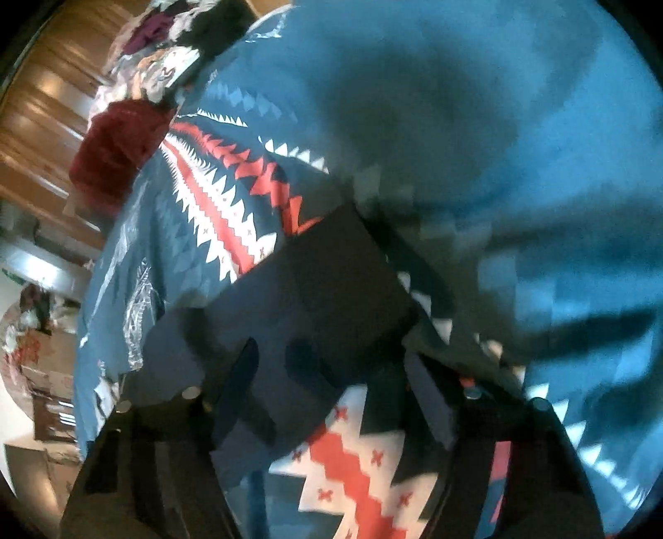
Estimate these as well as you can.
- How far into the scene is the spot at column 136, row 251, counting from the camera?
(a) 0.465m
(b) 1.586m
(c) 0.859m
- (a) 0.465m
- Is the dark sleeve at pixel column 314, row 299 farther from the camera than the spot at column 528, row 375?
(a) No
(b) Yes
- (b) Yes
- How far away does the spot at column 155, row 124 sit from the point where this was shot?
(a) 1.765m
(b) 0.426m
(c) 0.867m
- (c) 0.867m
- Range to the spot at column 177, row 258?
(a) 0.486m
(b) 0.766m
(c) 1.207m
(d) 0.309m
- (d) 0.309m
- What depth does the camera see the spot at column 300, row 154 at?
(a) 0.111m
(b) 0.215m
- (b) 0.215m
